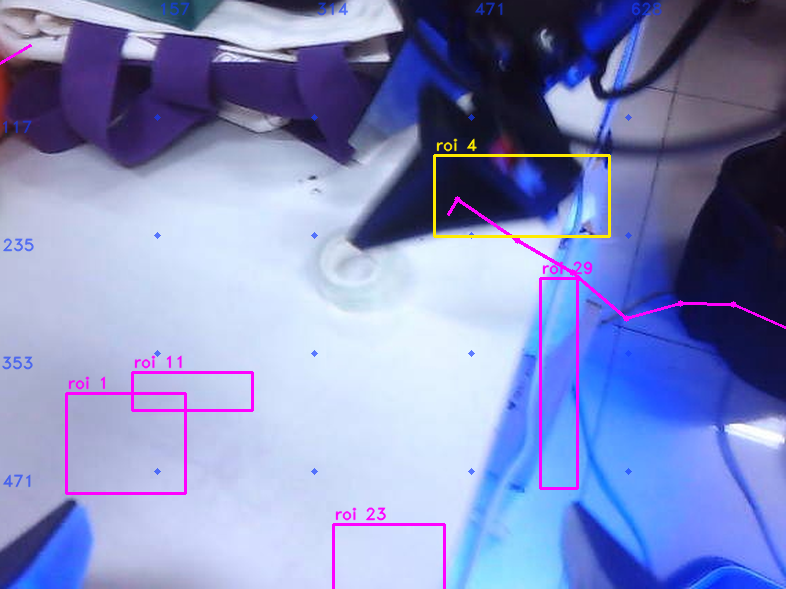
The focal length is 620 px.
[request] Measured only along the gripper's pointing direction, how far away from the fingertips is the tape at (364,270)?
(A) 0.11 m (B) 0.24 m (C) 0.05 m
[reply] B
